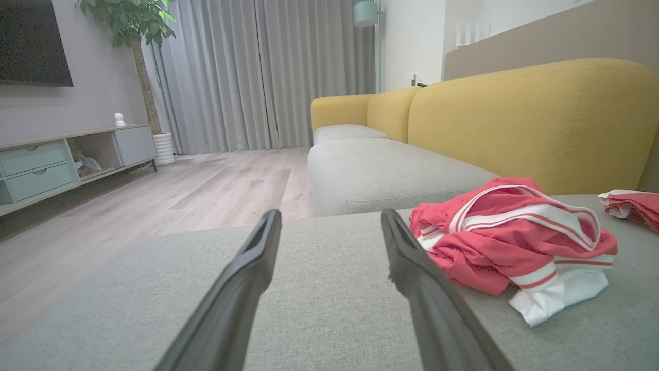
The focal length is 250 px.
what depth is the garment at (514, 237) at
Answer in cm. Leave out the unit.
23.7

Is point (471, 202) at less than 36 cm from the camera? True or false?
True

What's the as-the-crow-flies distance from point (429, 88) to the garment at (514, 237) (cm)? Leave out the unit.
138.3

